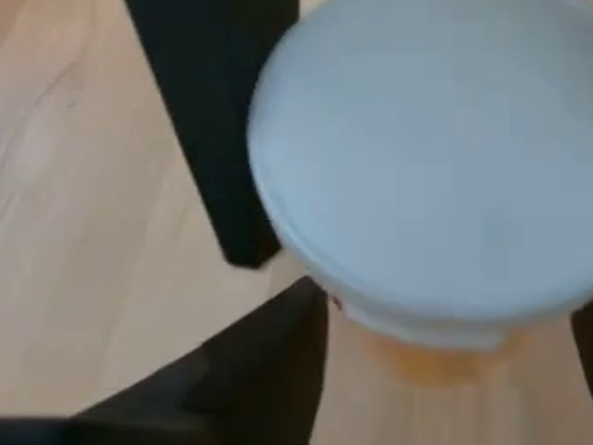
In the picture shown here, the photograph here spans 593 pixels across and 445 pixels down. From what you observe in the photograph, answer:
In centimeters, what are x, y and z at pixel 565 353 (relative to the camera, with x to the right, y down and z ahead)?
(7.2, 3.6, 14.3)

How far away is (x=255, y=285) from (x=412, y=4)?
124 millimetres

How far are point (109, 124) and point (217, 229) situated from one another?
0.17m

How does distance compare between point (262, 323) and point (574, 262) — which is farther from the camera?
point (262, 323)

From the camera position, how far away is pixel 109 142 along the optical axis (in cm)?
22.0

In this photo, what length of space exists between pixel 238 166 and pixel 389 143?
0.062 ft

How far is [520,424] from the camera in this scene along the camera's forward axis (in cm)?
13.9

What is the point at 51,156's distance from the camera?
0.734ft

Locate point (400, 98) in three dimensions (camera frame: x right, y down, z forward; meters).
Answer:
(0.011, -0.013, 0.059)

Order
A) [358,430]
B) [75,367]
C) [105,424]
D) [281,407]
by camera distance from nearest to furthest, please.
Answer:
[105,424]
[281,407]
[358,430]
[75,367]

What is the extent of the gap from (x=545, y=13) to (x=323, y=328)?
65 mm

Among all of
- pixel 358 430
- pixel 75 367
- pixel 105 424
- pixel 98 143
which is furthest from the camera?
pixel 98 143

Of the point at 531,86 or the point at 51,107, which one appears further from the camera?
the point at 51,107

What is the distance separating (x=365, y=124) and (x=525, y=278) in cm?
2.2

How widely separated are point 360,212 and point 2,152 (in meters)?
0.21

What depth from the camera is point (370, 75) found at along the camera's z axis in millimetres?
61

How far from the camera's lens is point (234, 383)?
0.225 ft

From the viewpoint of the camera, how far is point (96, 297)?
19.2 cm

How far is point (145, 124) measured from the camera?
0.22 meters

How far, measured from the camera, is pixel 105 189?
21.0 cm

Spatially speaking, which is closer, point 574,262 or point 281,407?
point 574,262

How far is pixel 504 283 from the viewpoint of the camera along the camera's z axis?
0.05m

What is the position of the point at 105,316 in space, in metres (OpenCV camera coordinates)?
(-0.057, 0.029, 0.187)
